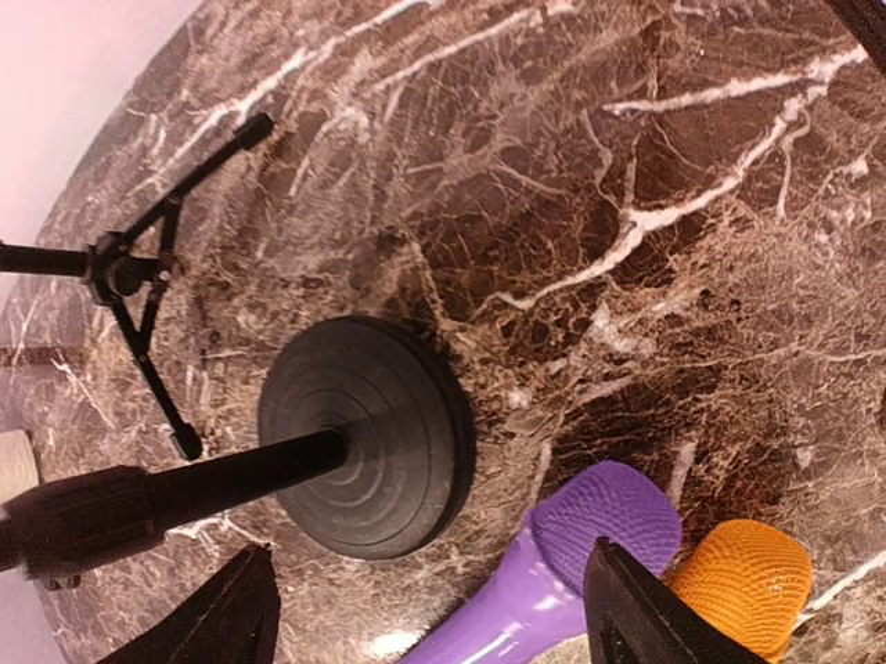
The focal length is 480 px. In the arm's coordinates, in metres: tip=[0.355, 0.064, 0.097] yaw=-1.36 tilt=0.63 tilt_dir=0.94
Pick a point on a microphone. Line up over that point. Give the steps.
Microphone: at (528, 609)
Where the gripper would land: (534, 471)
Gap right in the picture: about 0.010 m
Gap up in the picture: about -0.034 m
Picture right, in the arm's axes = (cos(yaw), sin(yaw)) = (cos(-1.36), sin(-1.36)) = (0.209, -0.978)
Picture up, in the arm's axes = (-sin(yaw), cos(yaw)) = (0.978, 0.209)
Move = gap right * picture right + gap up * picture up = 0.010 * (0.209, -0.978) + (-0.034) * (0.978, 0.209) = (-0.031, -0.017) m
Goal = tip + move = (0.355, 0.064) + (-0.031, -0.017) = (0.324, 0.047) m
Length of the move = sqrt((-0.031)^2 + (-0.017)^2) = 0.035 m
Lined up to begin with (within 0.02 m)? 0.035 >= 0.02, so no
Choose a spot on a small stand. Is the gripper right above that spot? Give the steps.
Small stand: at (115, 275)
Where the gripper would land: (534, 471)
Gap right in the picture: about -0.201 m
Gap up in the picture: about 0.085 m
Picture right, in the arm's axes = (cos(yaw), sin(yaw)) = (cos(-1.36), sin(-1.36)) = (0.209, -0.978)
Picture up, in the arm's axes = (-sin(yaw), cos(yaw)) = (0.978, 0.209)
Move = gap right * picture right + gap up * picture up = -0.201 * (0.209, -0.978) + 0.085 * (0.978, 0.209) = (0.041, 0.214) m
Goal = tip + move = (0.355, 0.064) + (0.041, 0.214) = (0.396, 0.278) m
Length of the move = sqrt(0.041^2 + 0.214^2) = 0.218 m
Lined up (within 0.02 m)? 0.218 >= 0.02, so no
